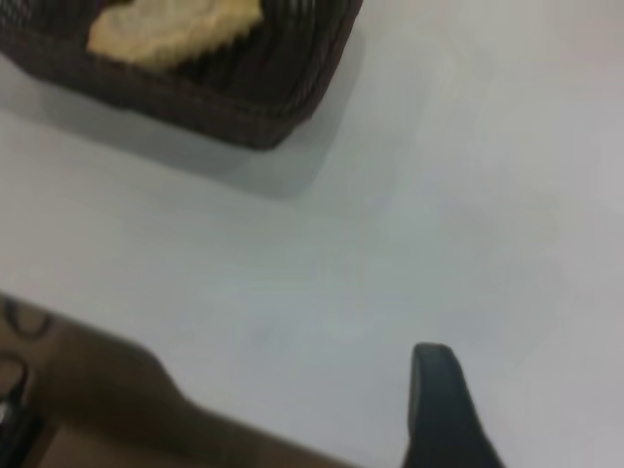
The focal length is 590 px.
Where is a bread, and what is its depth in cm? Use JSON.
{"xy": [152, 34], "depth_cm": 47.4}
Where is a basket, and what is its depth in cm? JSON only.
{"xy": [241, 111], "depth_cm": 39.6}
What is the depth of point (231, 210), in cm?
47.4
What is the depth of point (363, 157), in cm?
49.8
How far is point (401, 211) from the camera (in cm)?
47.9
